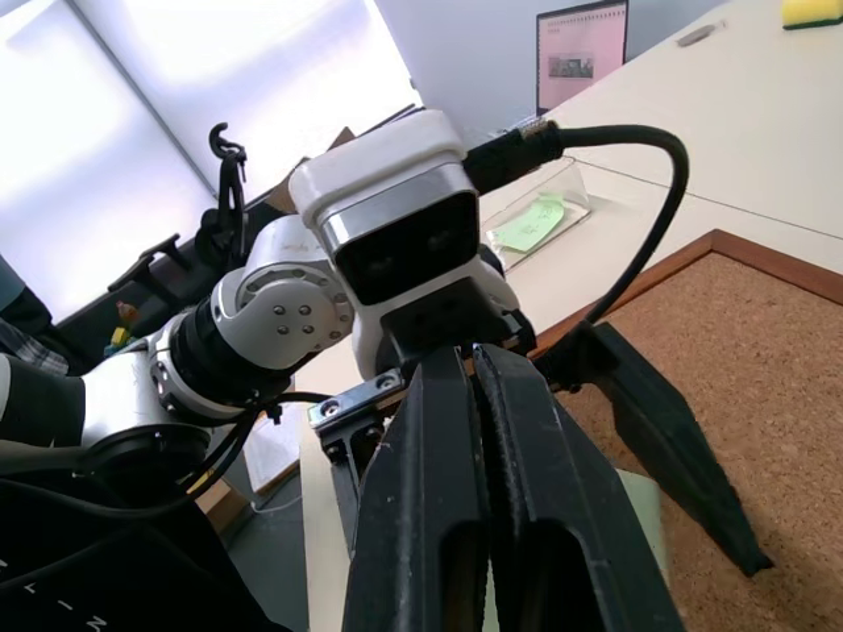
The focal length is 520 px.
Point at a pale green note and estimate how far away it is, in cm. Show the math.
Location: (522, 233)
Opposite edges: (505, 245), (562, 201)
Apparent span = sqrt((562 - 505)^2 + (245 - 201)^2) = 72 px
Actual span: about 6.9 cm
Distance = focal length * actual span / apparent span = 520 * 6.9 / 72 = 49.8 cm
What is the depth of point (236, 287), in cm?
24.4
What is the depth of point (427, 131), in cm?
13.0
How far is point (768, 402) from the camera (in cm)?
24.2
